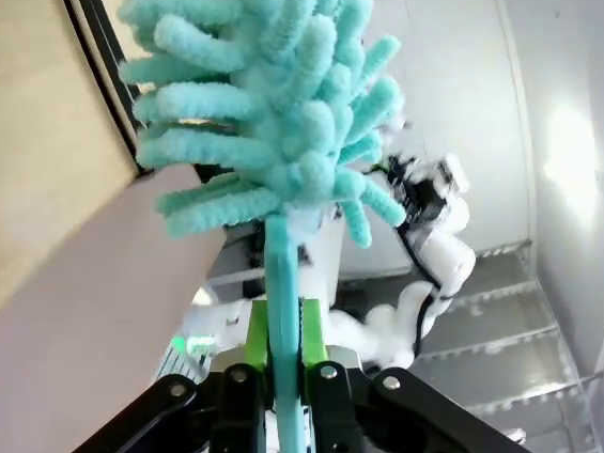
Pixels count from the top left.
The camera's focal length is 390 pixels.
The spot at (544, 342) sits 2.8 metres from the camera.
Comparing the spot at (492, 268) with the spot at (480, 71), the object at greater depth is the spot at (492, 268).
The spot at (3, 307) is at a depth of 0.4 metres.
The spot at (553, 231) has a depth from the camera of 3.2 metres.
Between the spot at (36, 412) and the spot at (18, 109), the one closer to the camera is the spot at (18, 109).
